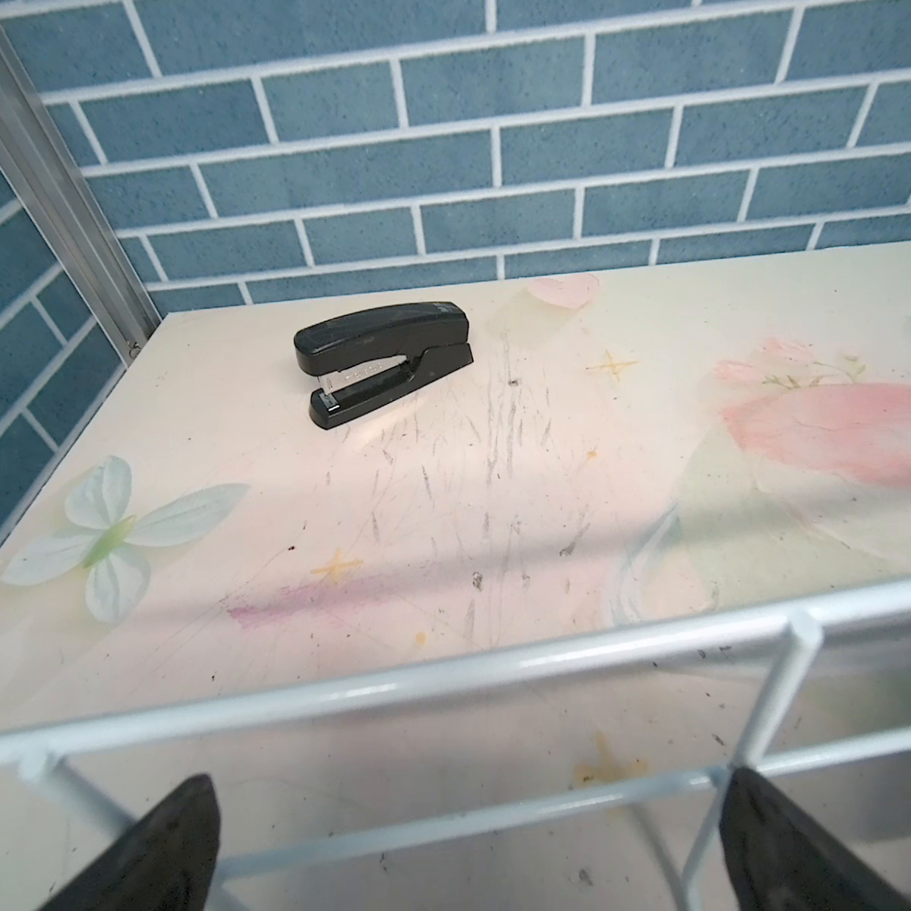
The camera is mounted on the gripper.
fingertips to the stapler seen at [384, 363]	Left 5 centimetres, then up 2 centimetres, then forward 25 centimetres
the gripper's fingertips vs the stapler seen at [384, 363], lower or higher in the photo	Lower
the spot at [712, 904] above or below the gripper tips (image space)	Below
